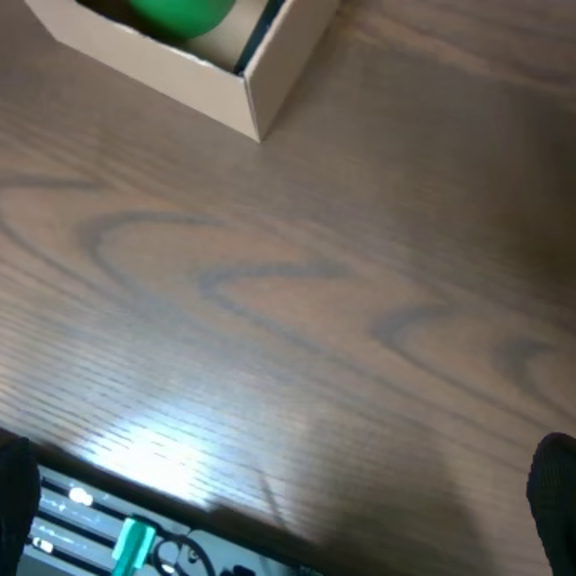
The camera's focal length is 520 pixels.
the box seen at <240, 98> lateral side vs the fingertips - left
the box seen at <240, 98> approach depth from fingertips - 0.29 metres
Vertical TCP aim correction toward the box seen at <240, 98> (wrist cam) - up
